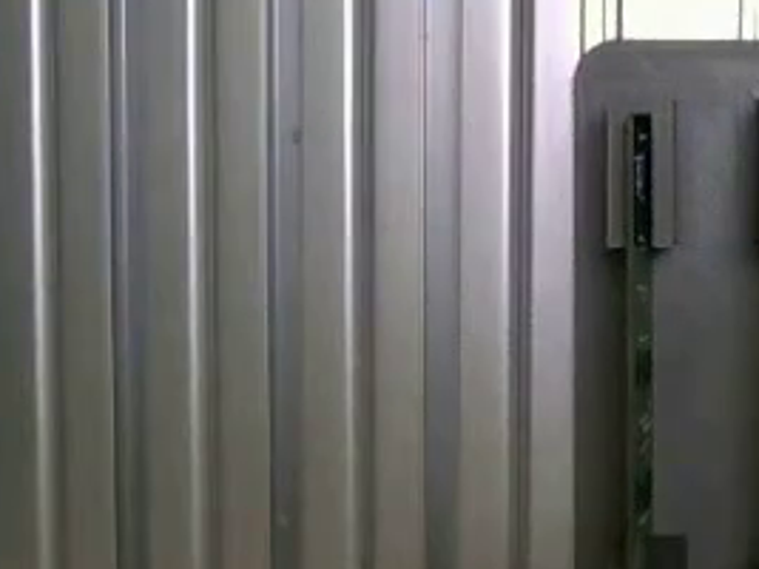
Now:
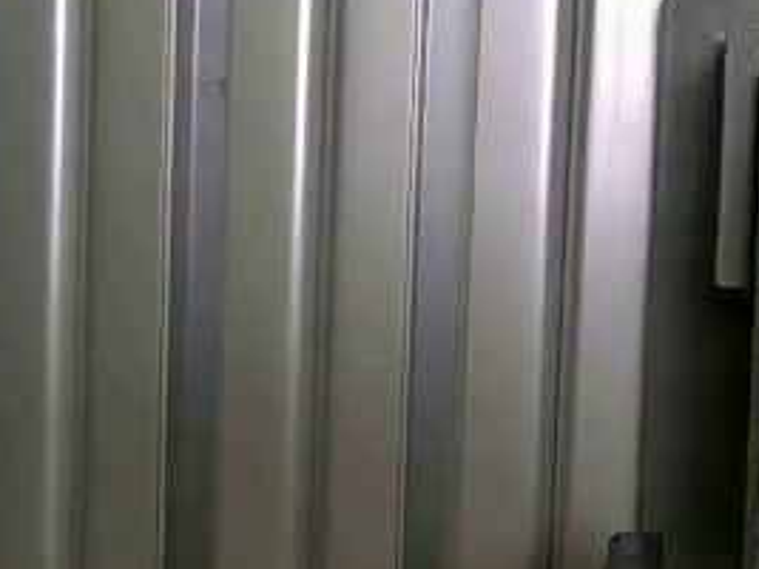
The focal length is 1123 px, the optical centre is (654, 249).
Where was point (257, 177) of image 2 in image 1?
[322, 195]
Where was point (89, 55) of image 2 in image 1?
[211, 122]
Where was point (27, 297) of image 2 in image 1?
[176, 278]
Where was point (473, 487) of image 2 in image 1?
[468, 389]
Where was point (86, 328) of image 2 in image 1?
[215, 297]
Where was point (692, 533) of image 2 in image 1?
[609, 411]
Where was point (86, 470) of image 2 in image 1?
[218, 389]
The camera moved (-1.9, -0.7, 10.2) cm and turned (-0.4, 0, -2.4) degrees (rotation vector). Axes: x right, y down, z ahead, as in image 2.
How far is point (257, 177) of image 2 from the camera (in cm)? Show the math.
In image 1: (322, 195)
Lens distortion: small
Corrected for the turn = (322, 195) rotated by (0.4, 0, 2.4) degrees = (325, 173)
Disparity in x = 325 - 257 = 68 px
Pixels from centre = 325 - 654 = -329 px
Depth = (focal length * move right - pixels from centre * move ahead) / disparity = (1123 * (-1.9) - (-329) * 10.2) / 68 = (-2133.7 - (-3355.8)) / 68 = 1222.1 / 68 = 18.0 cm
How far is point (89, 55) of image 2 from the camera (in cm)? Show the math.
In image 1: (211, 122)
Lens distortion: small
Corrected for the turn = (211, 122) rotated by (0.4, 0, 2.4) degrees = (216, 96)
Disparity in x = 216 - 89 = 127 px
Pixels from centre = 216 - 654 = -438 px
Depth = (focal length * move right - pixels from centre * move ahead) / disparity = (1123 * (-1.9) - (-438) * 10.2) / 127 = (-2133.7 - (-4467.6)) / 127 = 2333.9 / 127 = 18.4 cm
